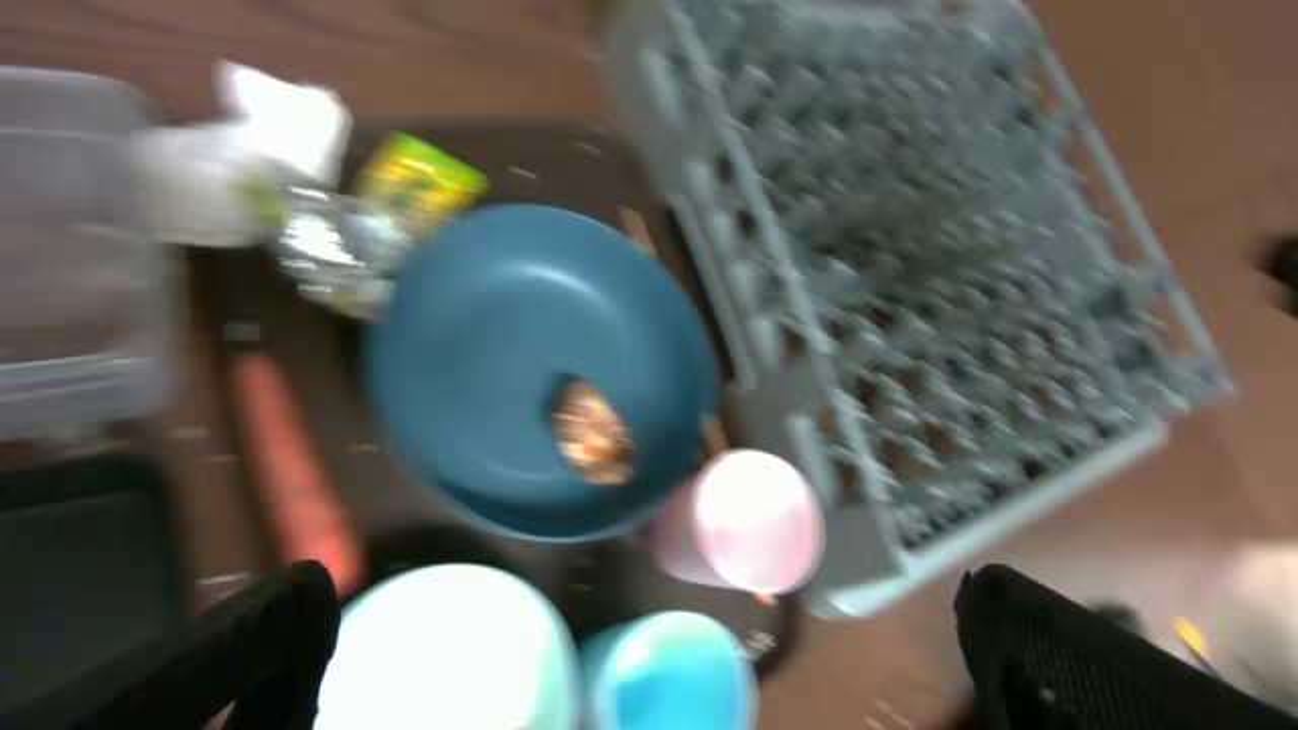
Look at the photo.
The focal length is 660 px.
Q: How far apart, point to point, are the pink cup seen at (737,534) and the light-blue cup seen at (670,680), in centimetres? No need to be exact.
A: 8
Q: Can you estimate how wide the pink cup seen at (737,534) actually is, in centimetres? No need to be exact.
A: 9
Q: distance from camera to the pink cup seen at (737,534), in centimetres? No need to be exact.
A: 35
